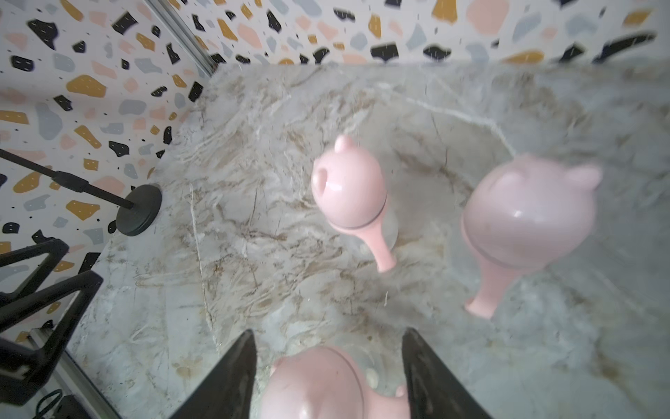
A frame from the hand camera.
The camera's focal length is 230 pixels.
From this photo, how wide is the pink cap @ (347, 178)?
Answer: 7.1 centimeters
